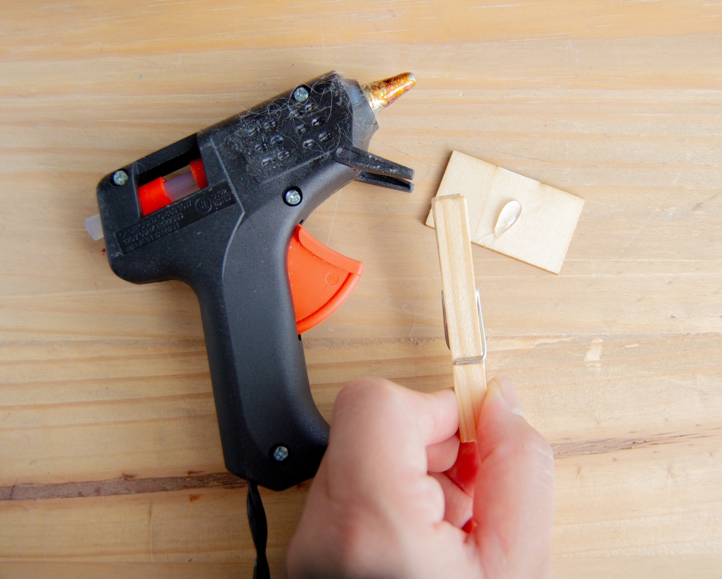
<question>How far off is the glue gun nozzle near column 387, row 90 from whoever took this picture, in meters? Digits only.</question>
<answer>0.193</answer>
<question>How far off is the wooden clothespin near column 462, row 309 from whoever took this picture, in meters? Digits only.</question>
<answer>0.182</answer>
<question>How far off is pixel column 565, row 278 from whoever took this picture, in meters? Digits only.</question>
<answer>0.213</answer>
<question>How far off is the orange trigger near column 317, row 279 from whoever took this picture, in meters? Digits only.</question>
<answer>0.198</answer>
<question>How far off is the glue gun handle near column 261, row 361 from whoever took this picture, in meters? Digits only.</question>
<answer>0.183</answer>
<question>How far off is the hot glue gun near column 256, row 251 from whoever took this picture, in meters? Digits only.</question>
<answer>0.185</answer>
